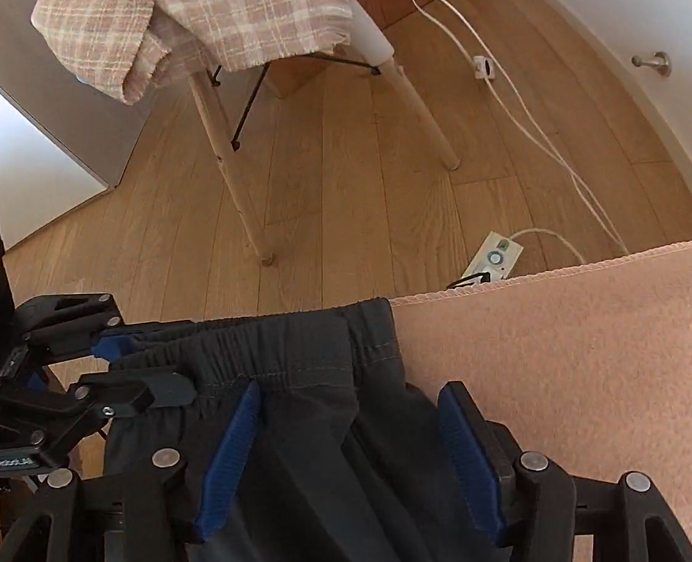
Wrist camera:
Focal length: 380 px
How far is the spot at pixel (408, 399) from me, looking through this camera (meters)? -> 0.133 meters.
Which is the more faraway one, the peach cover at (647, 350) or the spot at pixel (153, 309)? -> The spot at pixel (153, 309).
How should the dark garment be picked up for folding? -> Grip it gently by two separate points along its top edge and lift it slowly so it doesn't bunch up.
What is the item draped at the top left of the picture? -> It is a beige and pinkish plaid cloth or garment draped over a chair.
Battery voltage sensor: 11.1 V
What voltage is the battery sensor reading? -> 11.1 V
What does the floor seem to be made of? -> Wooden planks
